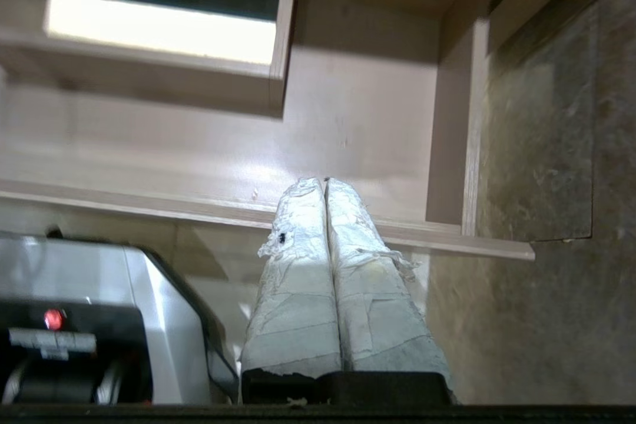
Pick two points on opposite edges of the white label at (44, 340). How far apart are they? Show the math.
True span ~ 13.1 cm
Endpoints: (9, 338), (96, 344)
Span in the image = sqrt((96 - 9)**2 + (344 - 338)**2) = 87 px
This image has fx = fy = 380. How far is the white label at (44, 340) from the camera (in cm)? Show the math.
Distance from the camera = focal length * true span / span in the image = 380 * 13.1 / 87 = 57.2 cm
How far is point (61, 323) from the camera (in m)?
0.568
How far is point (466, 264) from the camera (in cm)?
69.7
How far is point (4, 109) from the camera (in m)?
0.588
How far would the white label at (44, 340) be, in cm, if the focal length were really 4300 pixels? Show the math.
Distance from the camera = focal length * true span / span in the image = 4300 * 13.1 / 87 = 647.5 cm
